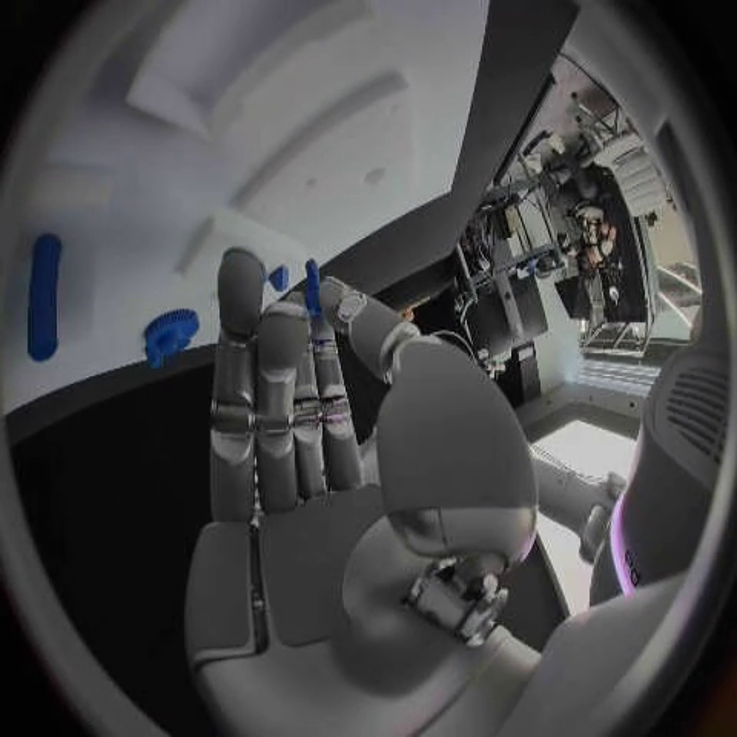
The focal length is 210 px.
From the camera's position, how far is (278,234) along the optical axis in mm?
154

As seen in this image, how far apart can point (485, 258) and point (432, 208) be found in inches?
71.01

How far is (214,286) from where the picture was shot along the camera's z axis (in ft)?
0.548

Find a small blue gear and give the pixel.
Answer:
(169, 332)

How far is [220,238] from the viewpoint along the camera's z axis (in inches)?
4.62

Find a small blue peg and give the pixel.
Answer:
[312, 286]

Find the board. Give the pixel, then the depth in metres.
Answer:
(306, 154), 0.093 metres

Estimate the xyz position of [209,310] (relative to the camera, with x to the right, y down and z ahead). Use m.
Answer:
(-0.182, -0.054, 0.201)

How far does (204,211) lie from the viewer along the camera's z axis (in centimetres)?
8.8

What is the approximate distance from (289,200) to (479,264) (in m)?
2.107

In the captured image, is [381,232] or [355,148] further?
[381,232]

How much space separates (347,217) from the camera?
0.185 metres

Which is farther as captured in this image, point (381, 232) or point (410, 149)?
point (381, 232)

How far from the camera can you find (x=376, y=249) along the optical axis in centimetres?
32.3

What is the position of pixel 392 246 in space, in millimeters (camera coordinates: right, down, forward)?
(52, -170, 337)

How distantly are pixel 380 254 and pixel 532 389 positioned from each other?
3.737 m

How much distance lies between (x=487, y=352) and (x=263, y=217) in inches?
54.30

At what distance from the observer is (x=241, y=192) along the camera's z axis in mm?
95

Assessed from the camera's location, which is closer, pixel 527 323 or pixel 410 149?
pixel 410 149

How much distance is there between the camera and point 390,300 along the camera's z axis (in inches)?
56.91
